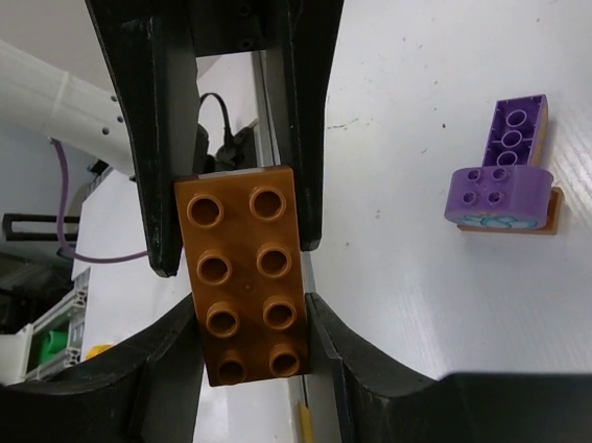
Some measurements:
closer_to_gripper the orange-brown brick near (238, 219) or the purple studded brick near (489, 197): the orange-brown brick
